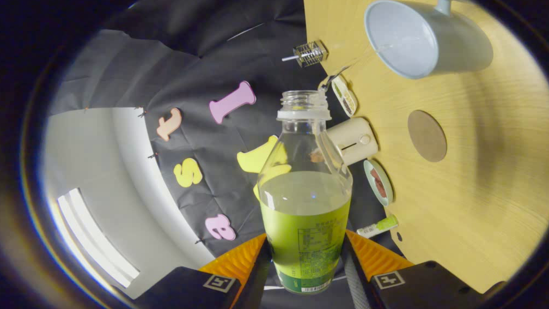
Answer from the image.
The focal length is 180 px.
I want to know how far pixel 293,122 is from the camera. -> about 4.0 inches
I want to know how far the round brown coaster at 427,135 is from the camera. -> about 8.7 inches
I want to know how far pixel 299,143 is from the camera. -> about 3.9 inches
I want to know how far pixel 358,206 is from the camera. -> about 29.7 inches
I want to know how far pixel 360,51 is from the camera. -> about 12.2 inches
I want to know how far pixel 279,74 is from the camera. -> about 31.1 inches
